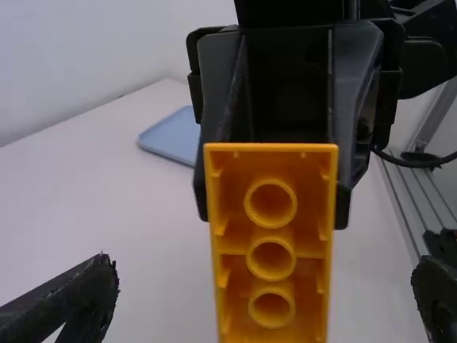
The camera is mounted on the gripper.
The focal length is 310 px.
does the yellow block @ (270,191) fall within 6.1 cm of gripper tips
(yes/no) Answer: yes
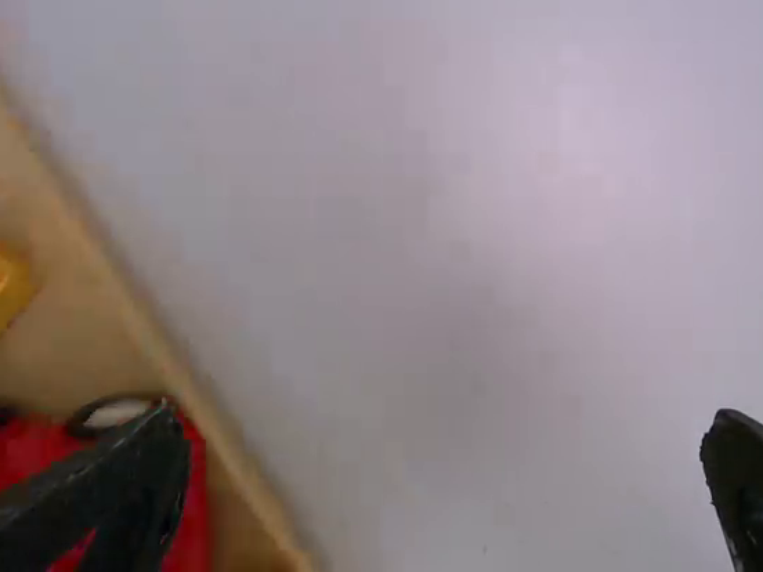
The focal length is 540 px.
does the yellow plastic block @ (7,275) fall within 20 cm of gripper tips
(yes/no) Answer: yes
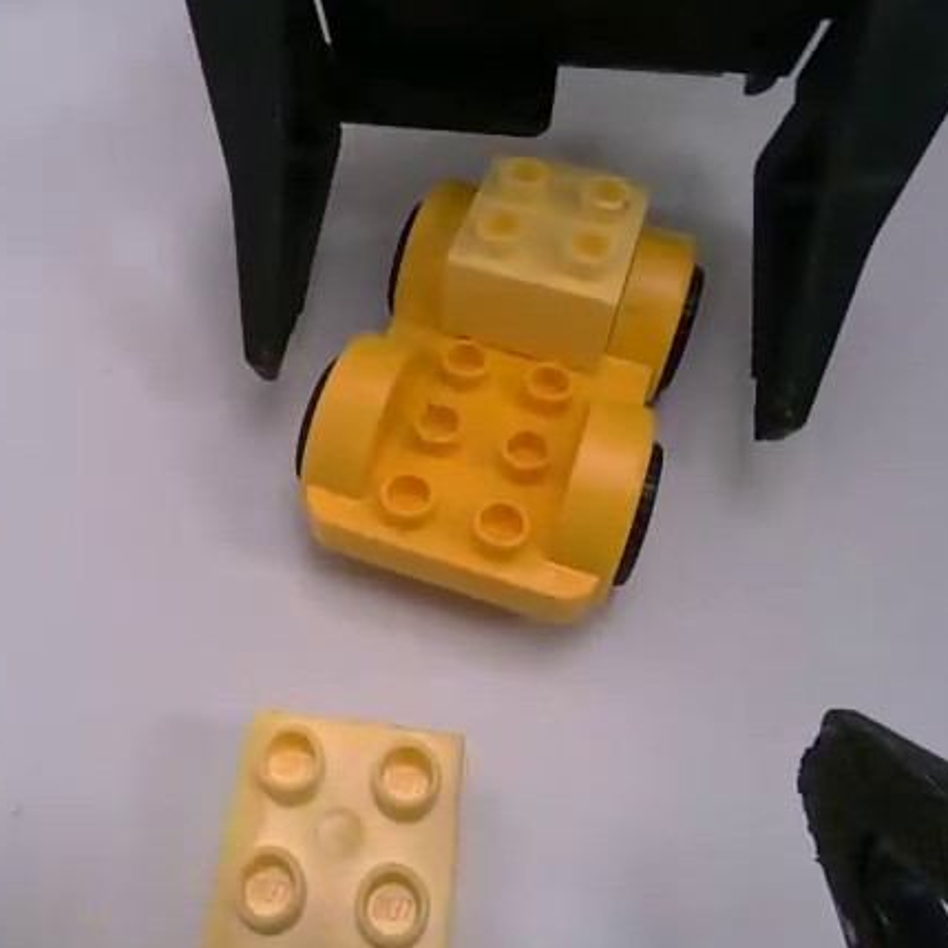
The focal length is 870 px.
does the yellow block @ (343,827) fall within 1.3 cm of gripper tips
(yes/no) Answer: no
